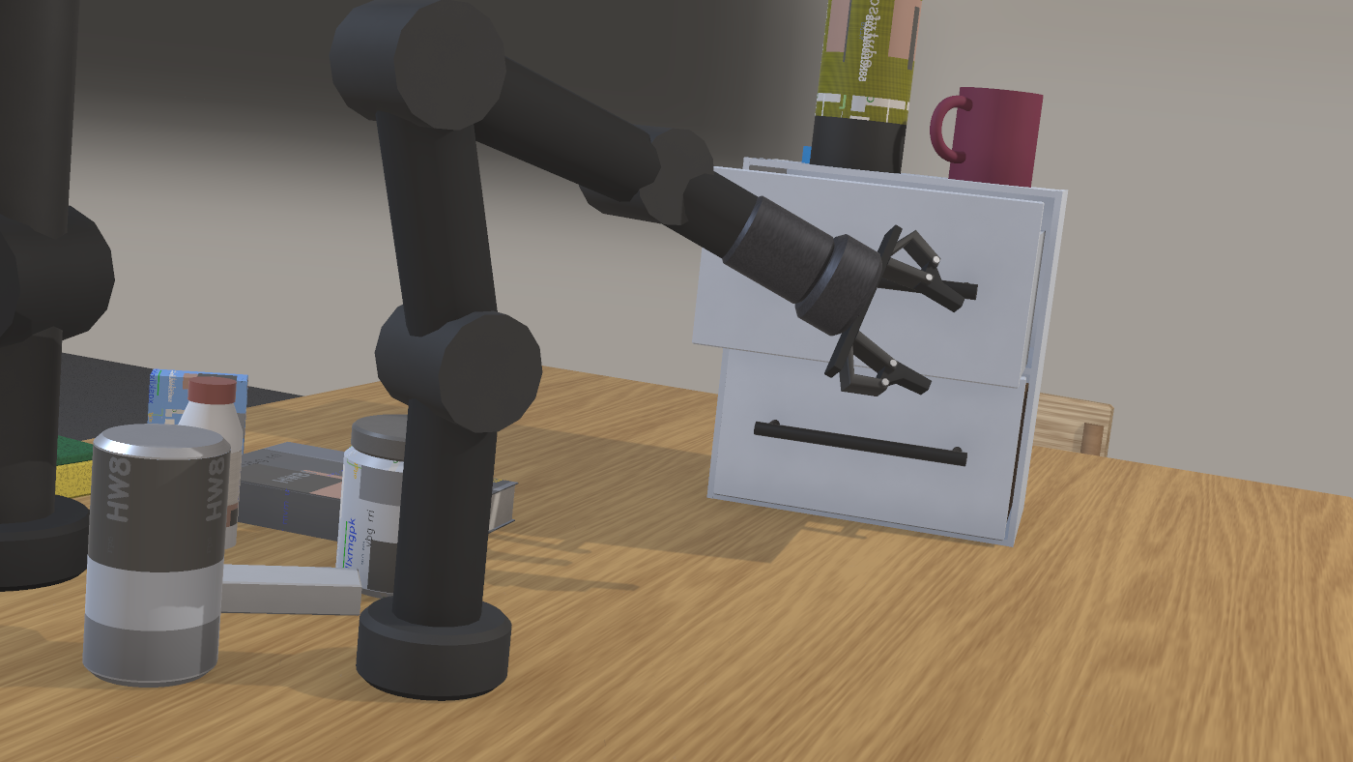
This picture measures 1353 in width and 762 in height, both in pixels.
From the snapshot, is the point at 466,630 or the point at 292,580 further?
the point at 292,580

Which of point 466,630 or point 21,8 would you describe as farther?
point 21,8

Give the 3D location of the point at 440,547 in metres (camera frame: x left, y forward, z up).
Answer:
(0.121, 0.817, -0.085)

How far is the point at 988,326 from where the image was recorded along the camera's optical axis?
1127mm

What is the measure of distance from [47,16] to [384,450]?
309 millimetres

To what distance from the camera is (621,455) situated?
1479 millimetres

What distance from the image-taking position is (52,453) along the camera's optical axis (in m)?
0.950

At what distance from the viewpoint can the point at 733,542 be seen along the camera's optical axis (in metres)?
1.204

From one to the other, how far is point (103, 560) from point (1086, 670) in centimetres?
57.5

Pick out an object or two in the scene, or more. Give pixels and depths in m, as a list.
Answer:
- mug [990,135]: 1.298 m

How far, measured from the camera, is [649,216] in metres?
0.997

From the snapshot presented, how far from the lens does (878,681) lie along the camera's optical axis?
0.920 m

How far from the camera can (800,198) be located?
1.151m

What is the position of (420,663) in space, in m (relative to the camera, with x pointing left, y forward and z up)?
(0.130, 0.809, -0.143)

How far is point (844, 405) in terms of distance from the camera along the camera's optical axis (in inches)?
50.86

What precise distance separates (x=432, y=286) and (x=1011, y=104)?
0.661 meters

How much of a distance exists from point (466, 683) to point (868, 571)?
16.60 inches

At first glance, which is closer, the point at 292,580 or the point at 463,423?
the point at 463,423
